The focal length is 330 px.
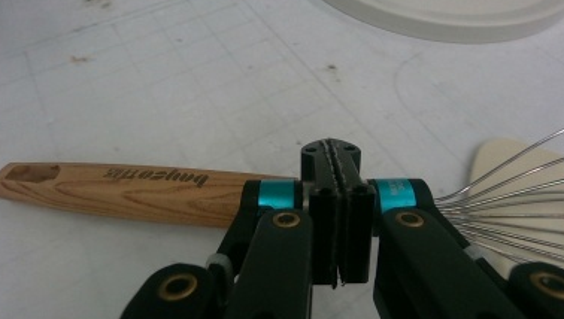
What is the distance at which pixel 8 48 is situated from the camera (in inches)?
7.19

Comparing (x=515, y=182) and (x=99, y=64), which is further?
(x=99, y=64)

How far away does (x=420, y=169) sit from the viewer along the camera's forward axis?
141mm

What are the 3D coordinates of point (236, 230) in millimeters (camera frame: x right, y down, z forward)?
(-11, 17, 79)

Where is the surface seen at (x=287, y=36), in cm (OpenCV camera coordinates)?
(0.3, -7.1, 18.7)

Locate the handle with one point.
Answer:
(112, 191)

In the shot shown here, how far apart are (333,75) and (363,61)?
2.0 cm

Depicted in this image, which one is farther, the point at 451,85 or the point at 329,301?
the point at 451,85

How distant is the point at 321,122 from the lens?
154 millimetres

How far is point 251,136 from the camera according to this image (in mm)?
150

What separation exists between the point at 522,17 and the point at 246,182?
0.194 m

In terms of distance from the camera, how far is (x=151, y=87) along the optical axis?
0.547 ft

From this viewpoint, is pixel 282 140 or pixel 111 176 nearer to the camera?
pixel 111 176

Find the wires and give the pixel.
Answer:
(528, 194)

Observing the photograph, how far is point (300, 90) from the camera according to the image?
16.5 cm

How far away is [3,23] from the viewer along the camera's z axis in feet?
0.635

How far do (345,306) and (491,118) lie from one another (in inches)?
4.57

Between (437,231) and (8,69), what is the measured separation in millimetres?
215

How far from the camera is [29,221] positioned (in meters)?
0.130
